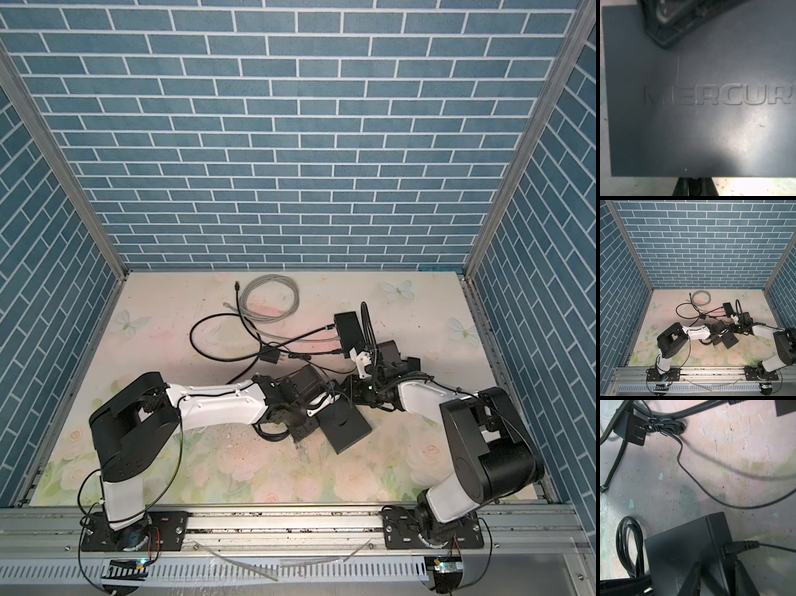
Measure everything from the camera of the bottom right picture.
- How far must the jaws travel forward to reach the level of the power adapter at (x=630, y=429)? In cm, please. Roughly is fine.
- 13 centimeters
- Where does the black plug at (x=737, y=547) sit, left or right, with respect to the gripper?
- right
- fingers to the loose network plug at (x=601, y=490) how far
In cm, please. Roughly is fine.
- 32 centimeters
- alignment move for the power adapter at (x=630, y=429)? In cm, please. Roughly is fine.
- 12 centimeters left, then 9 centimeters up
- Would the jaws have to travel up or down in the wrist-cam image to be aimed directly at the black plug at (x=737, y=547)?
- up
